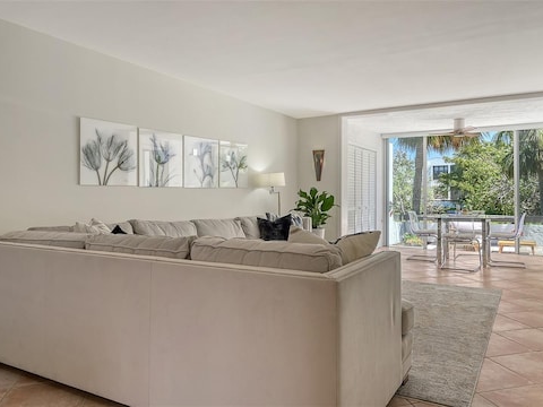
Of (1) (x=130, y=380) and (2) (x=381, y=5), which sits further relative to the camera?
(2) (x=381, y=5)

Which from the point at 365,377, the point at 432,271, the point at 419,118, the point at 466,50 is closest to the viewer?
the point at 365,377

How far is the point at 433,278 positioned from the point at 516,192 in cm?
334

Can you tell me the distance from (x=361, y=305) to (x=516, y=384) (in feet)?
4.43

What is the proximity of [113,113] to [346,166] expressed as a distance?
402 centimetres

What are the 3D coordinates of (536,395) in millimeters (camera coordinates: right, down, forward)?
(1421, 1028, 2075)

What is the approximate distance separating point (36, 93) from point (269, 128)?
352cm

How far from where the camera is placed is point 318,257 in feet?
5.29

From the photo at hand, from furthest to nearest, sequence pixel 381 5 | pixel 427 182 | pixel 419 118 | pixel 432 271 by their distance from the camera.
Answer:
1. pixel 427 182
2. pixel 419 118
3. pixel 432 271
4. pixel 381 5

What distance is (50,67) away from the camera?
139 inches

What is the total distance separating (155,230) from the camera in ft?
12.6

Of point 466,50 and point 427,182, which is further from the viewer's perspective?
point 427,182

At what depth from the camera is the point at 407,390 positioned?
2.16m

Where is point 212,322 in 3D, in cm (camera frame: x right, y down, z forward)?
(-24, 49, 168)

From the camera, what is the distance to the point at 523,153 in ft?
23.2

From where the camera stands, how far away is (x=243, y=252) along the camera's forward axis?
5.88 feet

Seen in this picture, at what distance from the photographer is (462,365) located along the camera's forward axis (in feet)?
8.03

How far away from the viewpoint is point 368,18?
3014mm

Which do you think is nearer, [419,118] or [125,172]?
[125,172]

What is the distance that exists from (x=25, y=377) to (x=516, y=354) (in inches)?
122

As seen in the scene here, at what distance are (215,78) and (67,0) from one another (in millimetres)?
1943

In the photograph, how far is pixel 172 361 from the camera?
5.92 ft

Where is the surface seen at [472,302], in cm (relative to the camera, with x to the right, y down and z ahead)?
(198, 98, 387)
